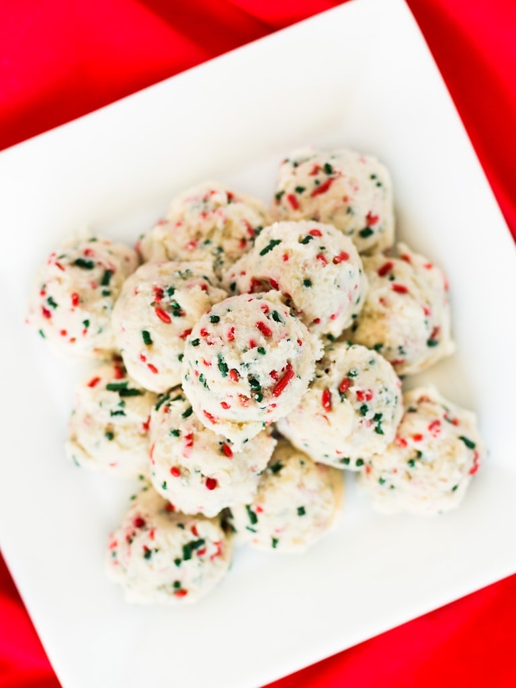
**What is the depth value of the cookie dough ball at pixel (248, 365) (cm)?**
about 27.4 centimetres

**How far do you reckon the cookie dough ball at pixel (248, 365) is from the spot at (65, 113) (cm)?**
about 15.3 centimetres

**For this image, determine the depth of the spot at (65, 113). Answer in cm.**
about 37.8 centimetres

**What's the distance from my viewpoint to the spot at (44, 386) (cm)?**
about 35.8 centimetres

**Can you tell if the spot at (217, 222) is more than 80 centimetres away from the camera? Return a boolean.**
false

